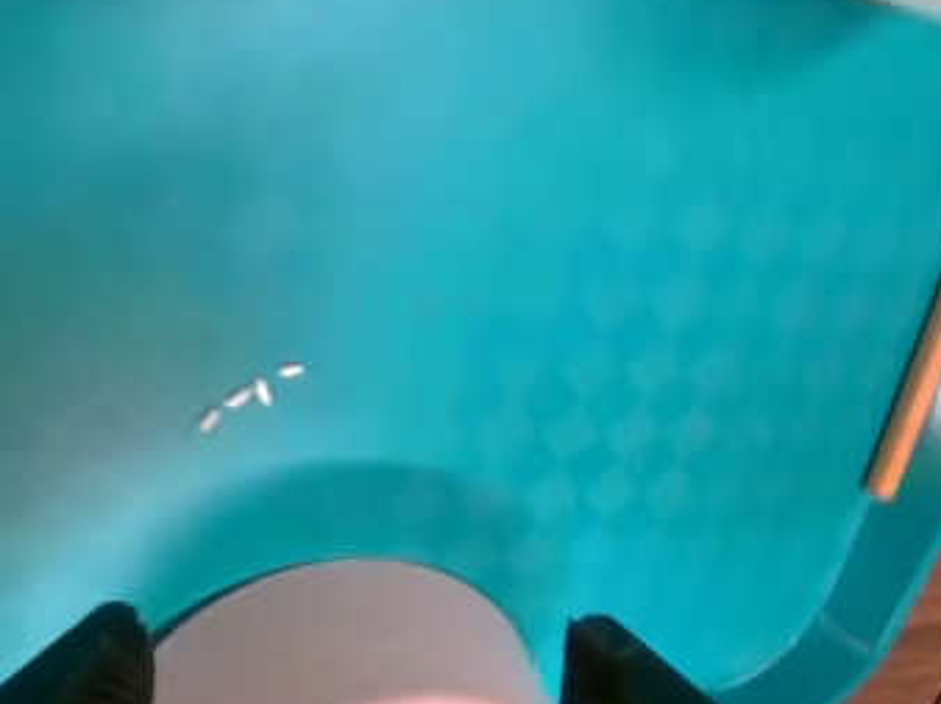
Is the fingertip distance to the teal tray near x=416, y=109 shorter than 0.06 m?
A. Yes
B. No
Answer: B
